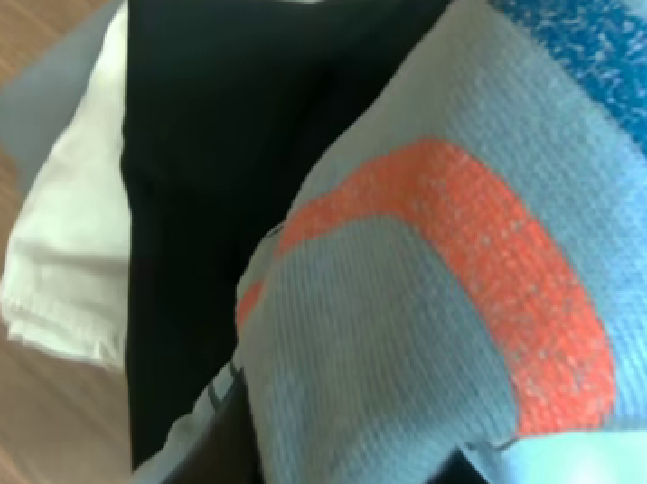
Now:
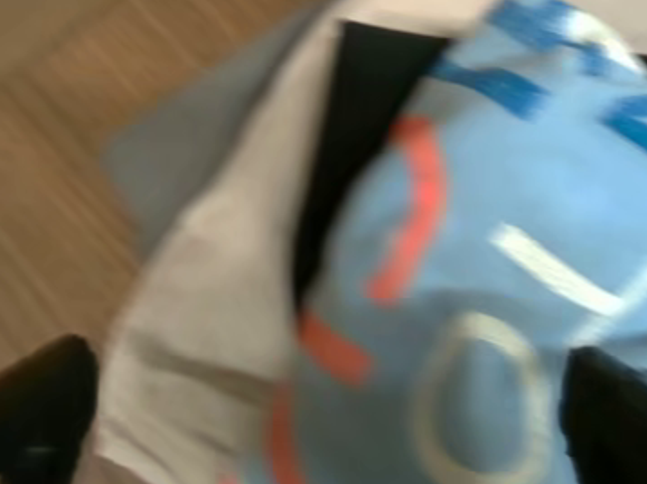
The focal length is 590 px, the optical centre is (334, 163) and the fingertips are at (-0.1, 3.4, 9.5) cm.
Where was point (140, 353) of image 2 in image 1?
[29, 254]
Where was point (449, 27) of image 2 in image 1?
out of view
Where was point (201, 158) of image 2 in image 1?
[63, 107]
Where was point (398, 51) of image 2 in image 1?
[180, 7]
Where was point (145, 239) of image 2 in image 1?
[26, 178]
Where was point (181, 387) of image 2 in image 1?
[63, 273]
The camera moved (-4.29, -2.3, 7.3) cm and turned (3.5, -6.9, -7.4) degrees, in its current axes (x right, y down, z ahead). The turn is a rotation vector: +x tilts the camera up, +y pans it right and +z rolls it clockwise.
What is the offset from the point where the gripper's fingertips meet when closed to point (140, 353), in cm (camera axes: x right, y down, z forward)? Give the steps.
Match in image 1: (29, 254)
Lens distortion: small
With the camera's turn undone = (29, 254) rotated by (-3.5, 6.9, 7.4) degrees = (101, 251)
Parallax in y = 251 - 353 = -102 px
Pixels from centre = 251 - 163 = 88 px
Depth = (focal length * move down - pixels from centre * move ahead) / parallax = (590 * (-2.3) - 88 * 7.3) / (-102) = (-1357 - 642.4) / (-102) = -1999.4 / (-102) = 19.6 cm
Right of the camera = (x - centre x) * depth / focal length = (140 - 334) * 19.6 / 590 = -6.4 cm
Down from the camera = (y - centre y) * depth / focal length = (353 - 163) * 19.6 / 590 = 6.3 cm
Offset = (right, down, depth) - fingertips = (-6.4, 6.3, 19.6) - (-0.1, 3.4, 9.5) = (-6.3, 2.9, 10.1) cm
Between the fingers? no
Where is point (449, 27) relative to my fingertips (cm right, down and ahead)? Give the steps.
Match in image 1: out of view, so can't triangulate
Depth ≈ 18.6 cm
Right of the camera = (x - centre x) * depth / focal length = (449 - 334) * 18.6 / 590 = 3.6 cm
Down from the camera = (y - centre y) * depth / focal length = (27 - 163) * 18.6 / 590 = -4.3 cm
Offset = (right, down, depth) - fingertips = (3.6, -4.3, 18.6) - (-0.1, 3.4, 9.5) = (3.7, -7.7, 9.1) cm
Between the fingers? no
